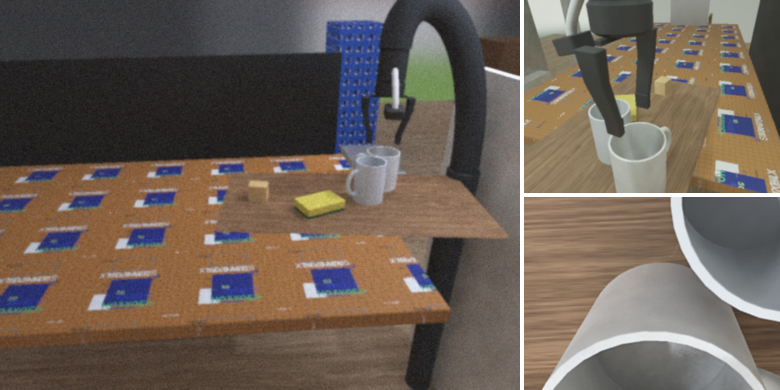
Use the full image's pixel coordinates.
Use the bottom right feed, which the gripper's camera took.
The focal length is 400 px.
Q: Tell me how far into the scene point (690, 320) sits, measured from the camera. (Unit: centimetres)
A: Maybe 14.3cm.
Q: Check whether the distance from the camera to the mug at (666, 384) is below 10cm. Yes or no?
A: no
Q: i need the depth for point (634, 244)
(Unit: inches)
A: The depth is 8.7in.
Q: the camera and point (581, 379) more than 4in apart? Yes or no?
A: yes
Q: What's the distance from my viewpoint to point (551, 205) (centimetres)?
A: The camera is 21.7cm from point (551, 205).
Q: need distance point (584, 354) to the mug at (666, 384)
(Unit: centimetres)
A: roughly 11.8cm
